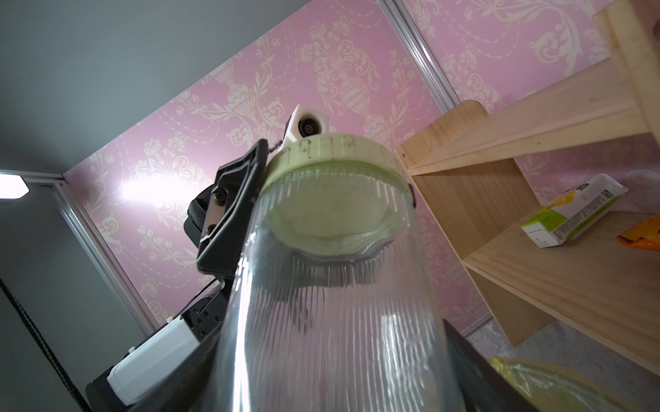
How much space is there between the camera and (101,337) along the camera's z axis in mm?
644

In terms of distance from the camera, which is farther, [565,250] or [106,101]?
[106,101]

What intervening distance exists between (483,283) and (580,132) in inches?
17.31

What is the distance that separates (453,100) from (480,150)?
0.474 meters

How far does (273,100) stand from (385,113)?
321 millimetres

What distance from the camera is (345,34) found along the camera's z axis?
653mm

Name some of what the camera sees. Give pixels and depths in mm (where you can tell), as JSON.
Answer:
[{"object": "box", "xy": [571, 210], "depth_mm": 361}, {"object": "pale-green lid", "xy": [331, 149]}, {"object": "clear ribbed jar", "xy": [331, 321]}]

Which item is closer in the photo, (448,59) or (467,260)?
(467,260)

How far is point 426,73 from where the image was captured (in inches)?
25.45

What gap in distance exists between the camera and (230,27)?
65.2 centimetres

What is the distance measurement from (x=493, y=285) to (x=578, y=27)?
440mm

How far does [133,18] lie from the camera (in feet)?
2.098

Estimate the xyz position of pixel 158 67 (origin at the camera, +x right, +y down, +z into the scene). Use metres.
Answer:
(-0.481, -0.352, 0.647)

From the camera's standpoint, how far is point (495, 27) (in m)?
0.450

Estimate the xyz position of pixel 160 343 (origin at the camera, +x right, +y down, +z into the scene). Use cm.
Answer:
(-21.1, 16.4, 28.6)

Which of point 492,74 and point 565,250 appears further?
point 492,74

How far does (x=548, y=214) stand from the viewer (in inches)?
14.51

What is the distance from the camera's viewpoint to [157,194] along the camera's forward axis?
0.654 meters
